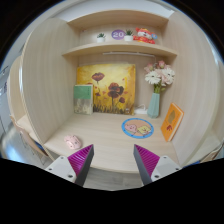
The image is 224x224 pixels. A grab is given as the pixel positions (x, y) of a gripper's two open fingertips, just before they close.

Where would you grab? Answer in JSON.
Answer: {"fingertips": [[67, 146], [78, 138]]}

